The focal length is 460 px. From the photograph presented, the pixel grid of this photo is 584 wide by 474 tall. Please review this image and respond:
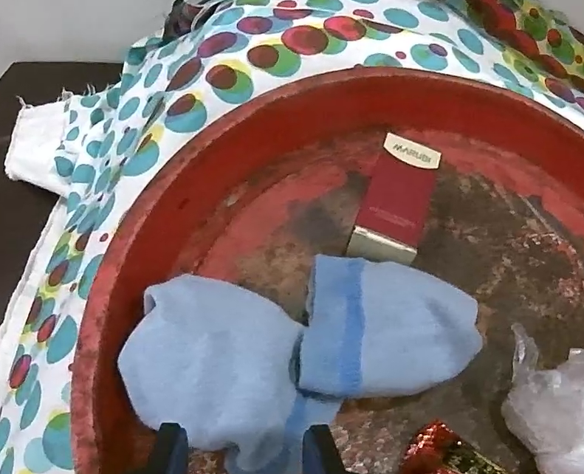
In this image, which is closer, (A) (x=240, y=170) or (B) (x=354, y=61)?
(A) (x=240, y=170)

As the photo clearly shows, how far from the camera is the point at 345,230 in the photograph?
22.0cm

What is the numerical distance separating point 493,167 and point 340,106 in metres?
0.099

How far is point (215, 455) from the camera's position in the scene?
16.0cm

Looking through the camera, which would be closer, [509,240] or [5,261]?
[509,240]

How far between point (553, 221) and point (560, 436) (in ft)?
0.448

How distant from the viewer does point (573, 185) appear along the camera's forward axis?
0.810 feet

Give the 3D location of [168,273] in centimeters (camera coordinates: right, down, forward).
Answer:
(-5.5, 1.6, 19.7)

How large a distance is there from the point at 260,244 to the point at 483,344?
11.5cm

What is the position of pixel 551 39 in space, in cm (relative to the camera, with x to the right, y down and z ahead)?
(23.3, -18.5, 33.1)

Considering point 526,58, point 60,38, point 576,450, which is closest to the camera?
point 576,450

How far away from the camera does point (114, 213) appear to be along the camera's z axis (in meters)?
0.220

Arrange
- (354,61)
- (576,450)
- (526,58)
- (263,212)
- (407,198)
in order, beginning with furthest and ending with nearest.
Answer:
(526,58) > (354,61) > (263,212) > (407,198) > (576,450)

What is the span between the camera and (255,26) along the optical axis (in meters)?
0.279

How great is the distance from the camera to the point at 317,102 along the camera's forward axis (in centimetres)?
22.6

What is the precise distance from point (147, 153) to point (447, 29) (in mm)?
224

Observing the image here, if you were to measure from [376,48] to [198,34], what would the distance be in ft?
0.410

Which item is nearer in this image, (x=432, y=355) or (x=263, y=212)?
(x=432, y=355)

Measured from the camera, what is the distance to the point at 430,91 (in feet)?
0.786

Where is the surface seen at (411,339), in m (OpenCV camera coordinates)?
(0.042, 0.034, 0.149)

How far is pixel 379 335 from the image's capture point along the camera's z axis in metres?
0.152

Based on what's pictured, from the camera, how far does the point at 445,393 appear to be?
0.182 meters

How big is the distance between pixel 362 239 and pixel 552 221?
13.5 centimetres
